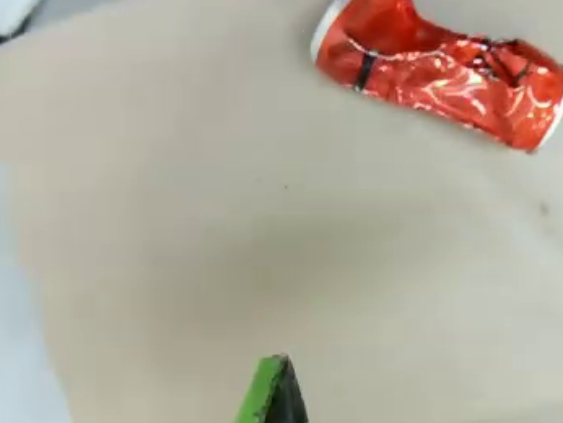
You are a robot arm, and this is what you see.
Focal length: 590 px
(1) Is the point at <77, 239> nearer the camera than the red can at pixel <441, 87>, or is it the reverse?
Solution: The red can at pixel <441, 87>.
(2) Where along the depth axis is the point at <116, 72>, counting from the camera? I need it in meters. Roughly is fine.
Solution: ~0.34m.
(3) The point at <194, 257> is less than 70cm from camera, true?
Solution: Yes.
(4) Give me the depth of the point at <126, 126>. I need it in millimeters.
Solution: ~344mm.
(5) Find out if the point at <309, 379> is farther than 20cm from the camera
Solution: Yes.
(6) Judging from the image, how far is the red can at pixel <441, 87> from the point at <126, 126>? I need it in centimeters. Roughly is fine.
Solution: ~18cm.
